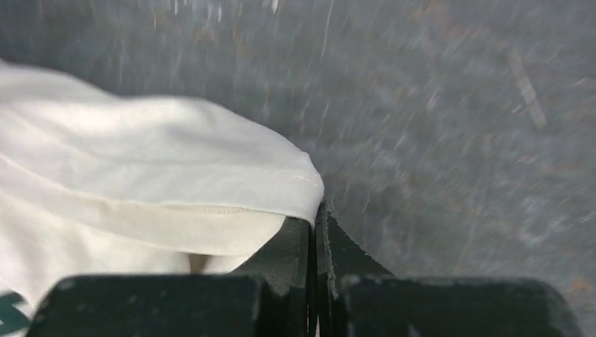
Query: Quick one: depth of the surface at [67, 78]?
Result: about 227 millimetres
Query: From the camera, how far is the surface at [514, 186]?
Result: about 287 millimetres
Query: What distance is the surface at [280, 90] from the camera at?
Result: about 272 millimetres
